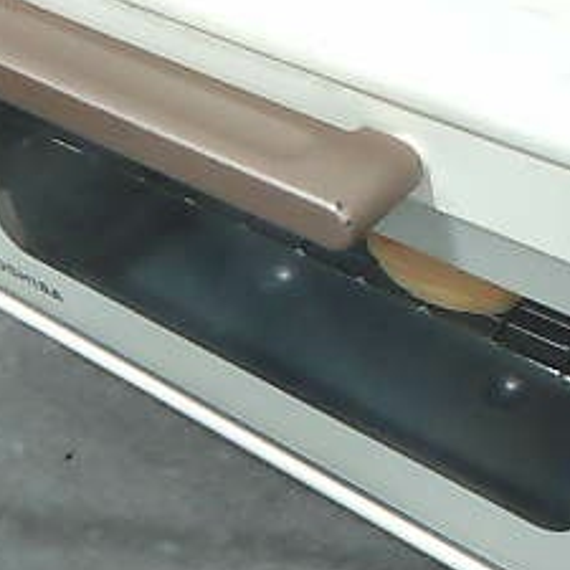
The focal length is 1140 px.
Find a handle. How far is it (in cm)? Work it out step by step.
Position in the image: (158, 112)
Edge pixels: (139, 160), (177, 63)
Span in pixels = √((177 − 139)² + (160 − 63)²) = 104 px
Physical span ≈ 2.5 cm
Depth = focal length × physical span / span in pixels = 1140 × 2.5 / 104 = 27.4 cm
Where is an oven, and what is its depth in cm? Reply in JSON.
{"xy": [464, 1], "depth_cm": 23.5}
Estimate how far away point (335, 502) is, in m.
0.411
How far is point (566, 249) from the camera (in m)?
0.228
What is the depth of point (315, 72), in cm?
23.8
